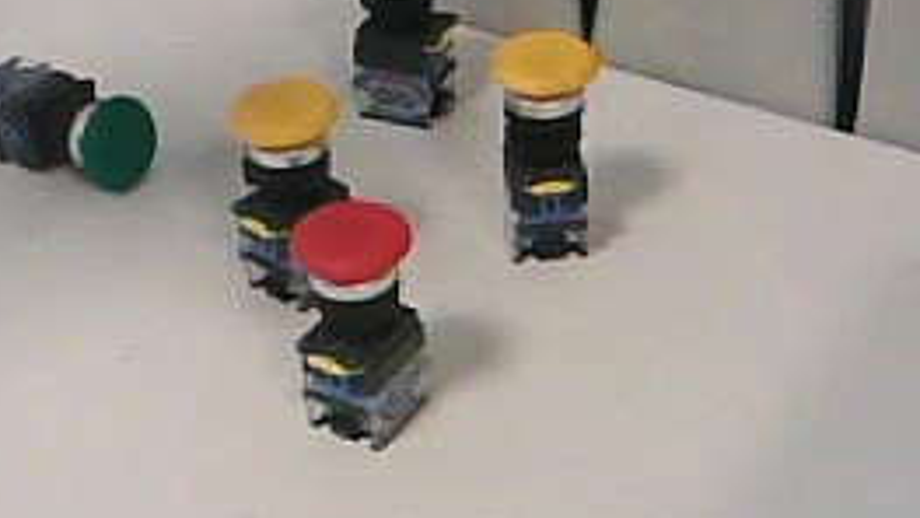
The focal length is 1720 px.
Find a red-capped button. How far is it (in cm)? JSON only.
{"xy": [348, 243], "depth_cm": 54.3}
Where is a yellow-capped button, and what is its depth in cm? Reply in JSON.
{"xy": [278, 113], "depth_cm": 59.9}
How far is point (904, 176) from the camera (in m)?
0.688
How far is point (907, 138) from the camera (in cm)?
70.4
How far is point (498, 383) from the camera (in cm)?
60.9
